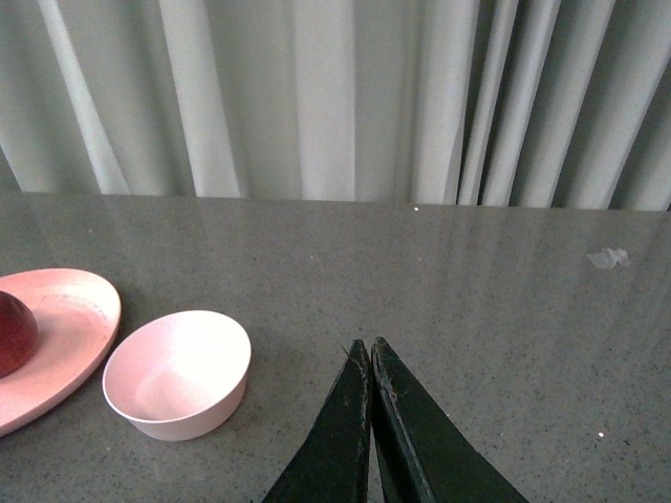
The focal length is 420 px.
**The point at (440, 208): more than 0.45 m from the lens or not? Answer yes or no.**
yes

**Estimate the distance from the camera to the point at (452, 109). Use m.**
0.583 m

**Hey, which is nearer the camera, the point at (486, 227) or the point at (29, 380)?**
the point at (29, 380)

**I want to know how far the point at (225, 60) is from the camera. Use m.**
0.603 m

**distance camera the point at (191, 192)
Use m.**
0.755 m

